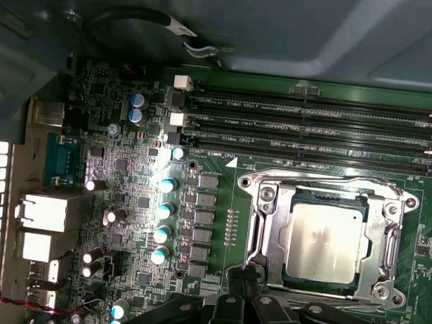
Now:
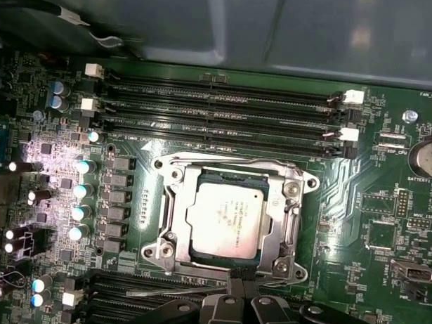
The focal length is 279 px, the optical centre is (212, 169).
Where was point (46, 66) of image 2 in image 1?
[120, 76]
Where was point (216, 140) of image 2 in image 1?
[308, 157]
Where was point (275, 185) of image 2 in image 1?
[375, 205]
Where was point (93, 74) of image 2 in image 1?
[183, 87]
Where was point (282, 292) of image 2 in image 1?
[376, 318]
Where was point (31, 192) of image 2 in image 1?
[110, 213]
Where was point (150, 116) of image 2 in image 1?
[236, 130]
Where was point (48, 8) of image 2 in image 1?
[159, 19]
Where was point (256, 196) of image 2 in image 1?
[354, 217]
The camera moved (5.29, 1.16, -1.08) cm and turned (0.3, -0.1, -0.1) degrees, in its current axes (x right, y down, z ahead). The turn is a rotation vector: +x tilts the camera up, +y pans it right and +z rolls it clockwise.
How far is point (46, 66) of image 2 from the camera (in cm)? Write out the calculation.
Match in image 1: (120, 76)
Lens distortion: small
Corrected for the turn = (120, 76) rotated by (-0.3, 0.1, 0.1) degrees = (121, 78)
Shift in x = 121 - 46 = 75 px
Pixels from centre = 121 - 212 = -91 px
Depth = (focal length * move right - pixels from centre * move ahead) / shift = (279 * 5.29 - (-91) * (-1.08)) / 75 = (1475.91 - 98.28) / 75 = 1377.63 / 75 = 18.4 cm
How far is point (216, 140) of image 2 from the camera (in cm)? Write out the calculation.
Match in image 1: (308, 157)
Lens distortion: small
Corrected for the turn = (308, 157) rotated by (-0.3, 0.1, 0.1) degrees = (309, 159)
Shift in x = 309 - 216 = 93 px
Pixels from centre = 309 - 212 = 97 px
Depth = (focal length * move right - pixels from centre * move ahead) / shift = (279 * 5.29 - 97 * (-1.08)) / 93 = (1475.91 - (-104.76)) / 93 = 1580.67 / 93 = 17.0 cm
